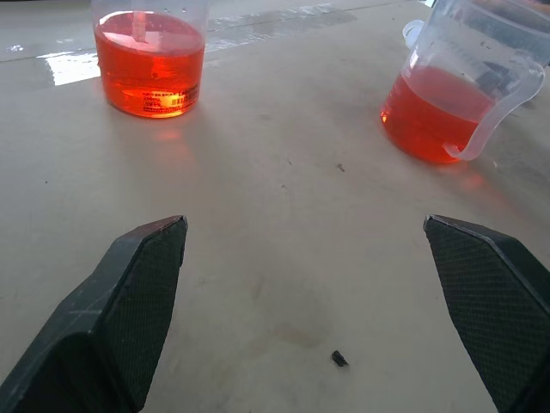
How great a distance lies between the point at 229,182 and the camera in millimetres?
191

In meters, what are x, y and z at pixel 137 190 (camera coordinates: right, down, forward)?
(-0.069, -0.009, 0.173)

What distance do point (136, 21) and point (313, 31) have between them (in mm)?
229

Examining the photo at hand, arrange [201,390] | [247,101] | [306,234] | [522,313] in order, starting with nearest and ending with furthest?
1. [522,313]
2. [201,390]
3. [306,234]
4. [247,101]

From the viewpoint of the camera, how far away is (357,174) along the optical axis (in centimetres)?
22.4

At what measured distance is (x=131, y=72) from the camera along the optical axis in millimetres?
196

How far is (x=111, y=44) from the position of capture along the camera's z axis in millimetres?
189

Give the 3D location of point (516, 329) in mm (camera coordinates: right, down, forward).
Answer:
(47, 23, 63)

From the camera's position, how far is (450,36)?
211mm

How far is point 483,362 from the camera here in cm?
7.4

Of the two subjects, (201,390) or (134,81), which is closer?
(201,390)

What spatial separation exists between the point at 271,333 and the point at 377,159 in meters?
0.155

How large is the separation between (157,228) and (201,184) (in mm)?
102

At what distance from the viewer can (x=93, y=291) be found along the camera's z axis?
6.2cm

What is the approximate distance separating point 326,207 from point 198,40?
0.128 m

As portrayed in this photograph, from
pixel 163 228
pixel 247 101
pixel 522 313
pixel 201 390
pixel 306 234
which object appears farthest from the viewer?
pixel 247 101

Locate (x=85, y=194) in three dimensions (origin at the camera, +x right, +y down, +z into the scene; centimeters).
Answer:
(-9.2, -0.7, 16.5)

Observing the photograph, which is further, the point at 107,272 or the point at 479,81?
the point at 479,81

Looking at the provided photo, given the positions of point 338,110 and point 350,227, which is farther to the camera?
point 338,110

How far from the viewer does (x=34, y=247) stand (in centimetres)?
14.2

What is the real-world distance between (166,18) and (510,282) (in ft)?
0.654

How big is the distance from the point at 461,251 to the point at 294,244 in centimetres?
9.5

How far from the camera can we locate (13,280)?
0.432 feet
